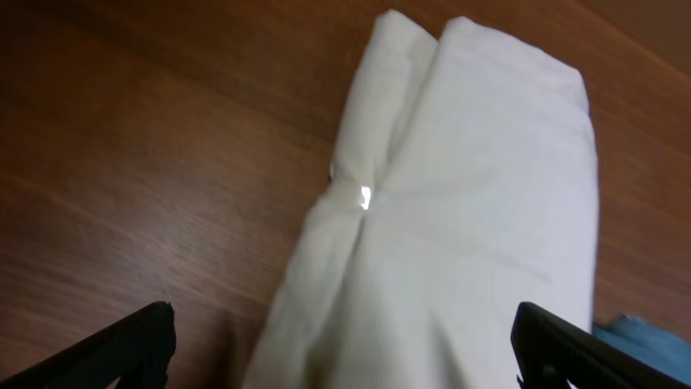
- what's the real distance the point at <462, 72> to the point at <545, 51>
a. 1.9 cm
b. 3.7 cm
c. 14.5 cm
d. 7.3 cm
- c
- What's the straight distance from the point at <98, 257> over to the point at <661, 270>?
a. 39.0 cm
b. 18.4 cm
c. 82.8 cm
- a
- Depth of the point at <452, 131> from the viewer?
a. 72.3 cm
b. 38.7 cm
c. 134.9 cm
d. 20.8 cm
- d
- What's the distance to the point at <98, 257> from the camera position?
a. 17.1 cm
b. 10.6 cm
c. 4.1 cm
d. 6.6 cm
- a
- What's the camera depth reading for the point at <462, 72>?
a. 22.4 cm
b. 10.3 cm
- a
- In terms of depth, which comes first from the camera: the point at <84, 101> or the point at <545, 51>?
a. the point at <84, 101>
b. the point at <545, 51>
- a
- quick check: the point at <661, 270> or the point at <403, 170> closer to cam?
a. the point at <661, 270>
b. the point at <403, 170>
- b
